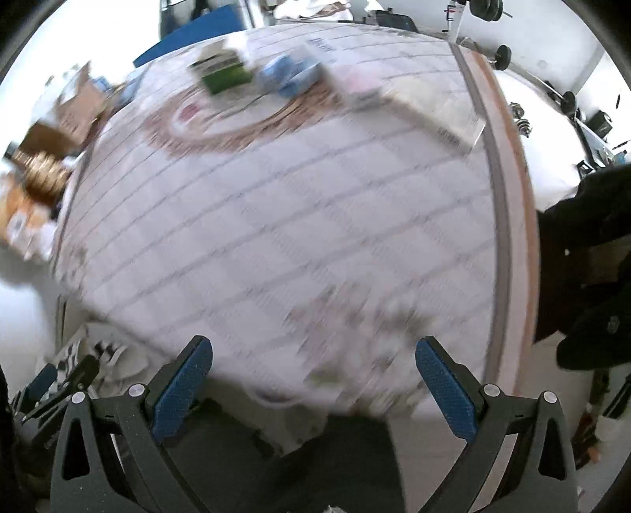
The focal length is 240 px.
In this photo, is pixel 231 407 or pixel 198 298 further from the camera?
pixel 231 407

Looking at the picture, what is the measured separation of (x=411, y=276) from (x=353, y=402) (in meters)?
0.153

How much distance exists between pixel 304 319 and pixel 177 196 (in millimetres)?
253

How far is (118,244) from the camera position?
31.6cm

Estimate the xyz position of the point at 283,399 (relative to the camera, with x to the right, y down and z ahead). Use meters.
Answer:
(-0.032, 0.150, 0.248)

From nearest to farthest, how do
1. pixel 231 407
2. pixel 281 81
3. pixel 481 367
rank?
pixel 481 367, pixel 281 81, pixel 231 407

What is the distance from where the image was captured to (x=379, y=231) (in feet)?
0.868

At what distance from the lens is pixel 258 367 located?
0.839 ft

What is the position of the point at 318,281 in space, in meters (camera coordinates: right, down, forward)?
(0.007, 0.015, 0.264)

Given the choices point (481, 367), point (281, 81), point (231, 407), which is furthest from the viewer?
point (231, 407)

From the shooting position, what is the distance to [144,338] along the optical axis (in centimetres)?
28.2

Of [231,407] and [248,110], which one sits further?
[231,407]

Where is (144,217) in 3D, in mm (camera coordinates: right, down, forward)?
(-266, -80, 315)

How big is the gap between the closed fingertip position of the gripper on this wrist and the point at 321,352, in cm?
13.3

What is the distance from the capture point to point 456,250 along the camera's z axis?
249mm

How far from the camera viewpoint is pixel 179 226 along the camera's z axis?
0.300 meters

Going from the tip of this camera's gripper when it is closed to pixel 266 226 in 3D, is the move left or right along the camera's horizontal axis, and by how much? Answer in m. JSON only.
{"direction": "left", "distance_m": 0.055}

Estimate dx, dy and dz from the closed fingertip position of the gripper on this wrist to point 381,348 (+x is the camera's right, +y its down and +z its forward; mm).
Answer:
(74, 50, 114)

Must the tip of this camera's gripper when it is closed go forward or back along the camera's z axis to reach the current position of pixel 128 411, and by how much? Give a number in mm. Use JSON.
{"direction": "back", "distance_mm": 79}

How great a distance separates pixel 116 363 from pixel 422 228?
0.822 meters

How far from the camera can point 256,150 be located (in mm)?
304

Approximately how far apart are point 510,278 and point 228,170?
15.75 inches

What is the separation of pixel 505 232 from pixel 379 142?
20.7 cm

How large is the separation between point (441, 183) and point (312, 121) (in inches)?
7.71

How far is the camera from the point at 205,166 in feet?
1.024

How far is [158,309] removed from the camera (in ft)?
0.932

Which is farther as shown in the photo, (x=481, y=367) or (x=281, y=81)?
(x=281, y=81)
